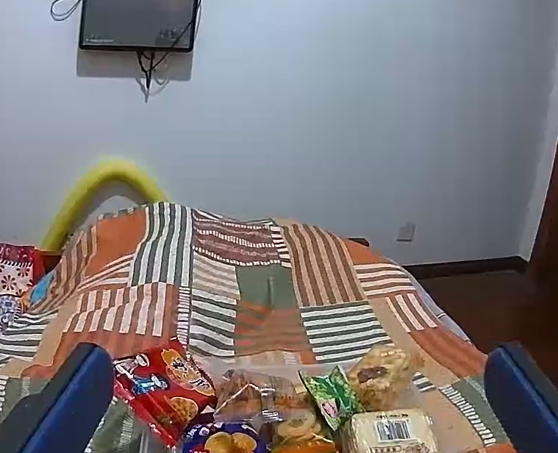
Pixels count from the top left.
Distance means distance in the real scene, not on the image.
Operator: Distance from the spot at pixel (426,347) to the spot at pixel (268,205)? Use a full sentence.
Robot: A string stretched from the spot at pixel (268,205) to the spot at pixel (426,347) would measure 123 cm.
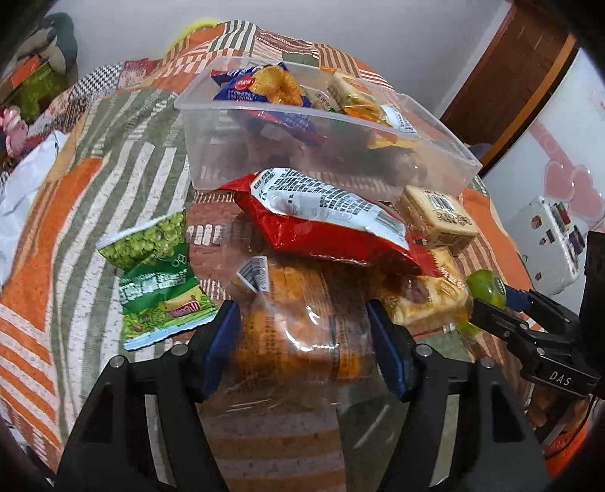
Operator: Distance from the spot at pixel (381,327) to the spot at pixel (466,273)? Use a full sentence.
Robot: A string stretched from the spot at pixel (466,273) to the spot at pixel (381,327) would measure 15 cm.
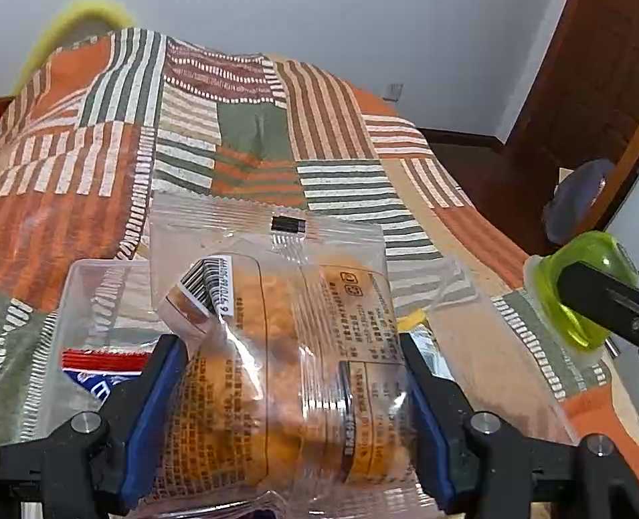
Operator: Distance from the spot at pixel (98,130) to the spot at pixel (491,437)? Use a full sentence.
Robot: A string stretched from the spot at pixel (491,437) to the spot at pixel (98,130) would measure 48 cm.
